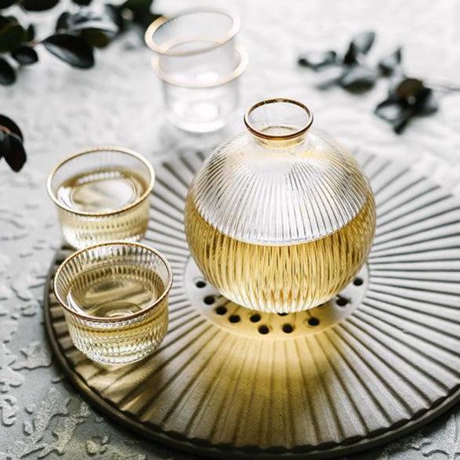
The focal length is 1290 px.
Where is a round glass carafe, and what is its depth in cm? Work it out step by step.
Pixel: (280, 213)
Edge pixels: (277, 312), (282, 99)
Size in pixels = √((282 - 277)² + (312 - 99)²) = 213 px
Real size ≈ 11.3 cm
Distance = focal length · real size / size in pixels = 1290 · 11.3 / 213 = 68.4 cm
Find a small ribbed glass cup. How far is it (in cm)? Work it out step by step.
Pixel: (114, 301)
Edge pixels: (106, 243), (124, 362)
Size in pixels = √((124 - 106)² + (362 - 243)²) = 120 px
Real size ≈ 6.6 cm
Distance = focal length · real size / size in pixels = 1290 · 6.6 / 120 = 71.0 cm
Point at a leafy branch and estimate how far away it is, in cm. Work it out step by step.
Pixel: (367, 77)
Edge pixels: (309, 52), (437, 108)
Size in pixels = √((437 - 309)² + (108 - 52)²) = 140 px
Real size ≈ 10.0 cm
Distance = focal length · real size / size in pixels = 1290 · 10.0 / 140 = 92.1 cm
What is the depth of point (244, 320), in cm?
72.2
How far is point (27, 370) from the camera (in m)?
0.719
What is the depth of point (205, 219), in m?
0.691
